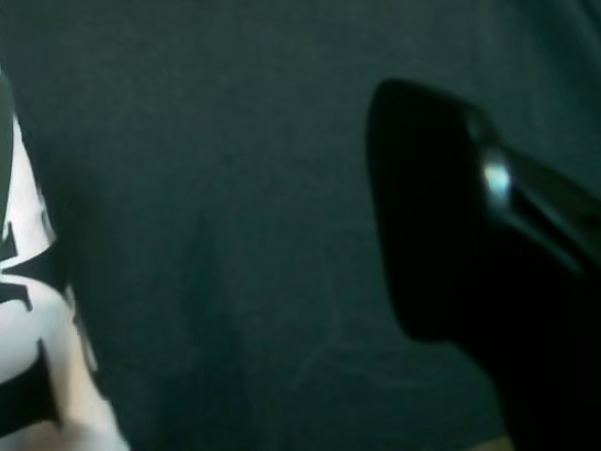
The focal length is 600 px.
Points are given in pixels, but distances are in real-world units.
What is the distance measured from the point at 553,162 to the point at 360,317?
11.9cm

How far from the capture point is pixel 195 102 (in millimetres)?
216

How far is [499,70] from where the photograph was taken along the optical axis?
28.1 cm

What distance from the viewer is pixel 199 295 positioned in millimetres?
226

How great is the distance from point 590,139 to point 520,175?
257 millimetres

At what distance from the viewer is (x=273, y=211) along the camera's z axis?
23.6 cm

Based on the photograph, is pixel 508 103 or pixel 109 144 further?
pixel 508 103

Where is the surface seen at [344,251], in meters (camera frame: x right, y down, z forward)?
(0.016, 0.010, 0.253)

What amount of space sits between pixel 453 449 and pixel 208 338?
12.9 centimetres

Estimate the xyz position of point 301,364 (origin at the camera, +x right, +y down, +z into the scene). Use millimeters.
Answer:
(-1, 55, 250)

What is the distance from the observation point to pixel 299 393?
251mm

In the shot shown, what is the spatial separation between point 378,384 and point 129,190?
0.439 ft

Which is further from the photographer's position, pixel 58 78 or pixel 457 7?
pixel 457 7

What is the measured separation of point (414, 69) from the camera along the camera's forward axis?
0.260m

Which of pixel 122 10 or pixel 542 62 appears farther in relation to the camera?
pixel 542 62

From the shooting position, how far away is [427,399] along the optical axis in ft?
0.923

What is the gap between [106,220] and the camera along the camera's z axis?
0.205 meters

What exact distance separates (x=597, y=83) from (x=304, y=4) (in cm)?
15.6

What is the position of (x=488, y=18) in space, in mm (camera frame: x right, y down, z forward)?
(80, -91, 276)

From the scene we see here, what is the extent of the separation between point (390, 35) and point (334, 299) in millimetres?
110

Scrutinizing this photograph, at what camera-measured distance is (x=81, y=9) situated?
0.193 m
